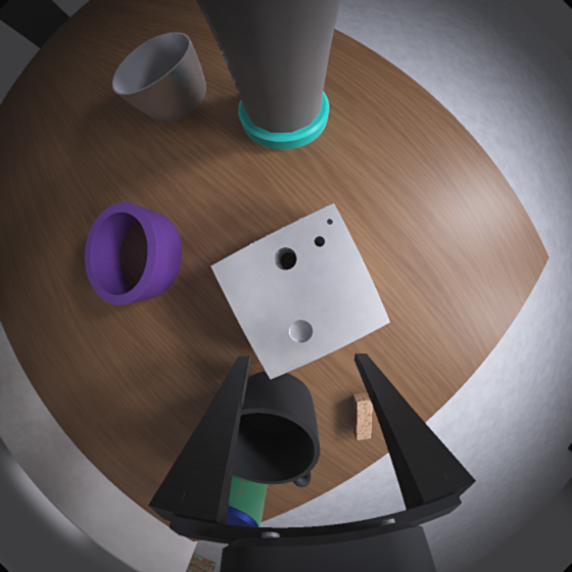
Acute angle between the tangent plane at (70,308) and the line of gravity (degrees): 90 deg
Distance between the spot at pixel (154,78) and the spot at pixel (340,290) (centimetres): 32.7 cm
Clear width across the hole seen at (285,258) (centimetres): 1.6 cm
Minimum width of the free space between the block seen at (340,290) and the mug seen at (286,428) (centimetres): 1.4 cm
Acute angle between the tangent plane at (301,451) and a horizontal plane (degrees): 89 deg
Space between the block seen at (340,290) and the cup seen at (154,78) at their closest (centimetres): 17.8 cm
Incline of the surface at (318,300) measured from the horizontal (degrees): 0 deg
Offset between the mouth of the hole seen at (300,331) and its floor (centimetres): 0.6 cm
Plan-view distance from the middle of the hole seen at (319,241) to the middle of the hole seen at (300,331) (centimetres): 6.5 cm
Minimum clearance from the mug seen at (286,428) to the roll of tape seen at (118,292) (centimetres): 12.0 cm
